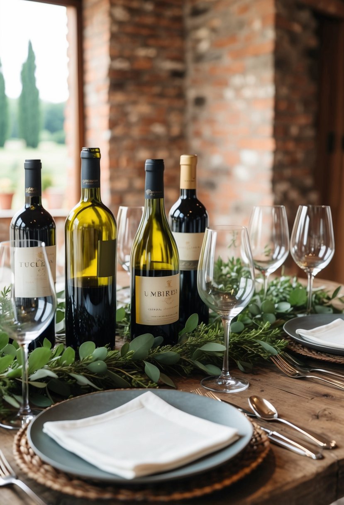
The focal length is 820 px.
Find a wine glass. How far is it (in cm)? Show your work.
Position in the image: (226, 288)
Endpoints: (224, 391), (226, 224)
Size in pixels = sqrt((226 - 224)**2 + (391 - 224)**2) = 167 px
Physical size ~ 23.7 cm
Distance = focal length * physical size / size in pixels = 820 * 23.7 / 167 = 116.4 cm
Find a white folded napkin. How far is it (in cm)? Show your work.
Position in the image: (141, 437)
Endpoints: (44, 432), (238, 437)
Size in pixels = sqrt((238 - 44)**2 + (437 - 432)**2) = 194 px
Physical size ~ 22.5 cm
Distance = focal length * physical size / size in pixels = 820 * 22.5 / 194 = 95.1 cm
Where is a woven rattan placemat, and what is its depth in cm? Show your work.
Position in the image: (142, 491)
Endpoints: (30, 477), (262, 461)
Size in pixels = sqrt((262 - 30)**2 + (477 - 461)**2) = 233 px
Physical size ~ 25.5 cm
Distance = focal length * physical size / size in pixels = 820 * 25.5 / 233 = 89.7 cm
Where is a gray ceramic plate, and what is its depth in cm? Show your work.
Position in the image: (118, 400)
Endpoints: (27, 435), (251, 427)
Size in pixels = sqrt((251 - 27)**2 + (435 - 427)**2) = 224 px
Physical size ~ 27.2 cm
Distance = focal length * physical size / size in pixels = 820 * 27.2 / 224 = 99.6 cm
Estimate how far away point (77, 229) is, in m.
1.286
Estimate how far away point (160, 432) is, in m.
0.976
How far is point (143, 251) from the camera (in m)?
1.348
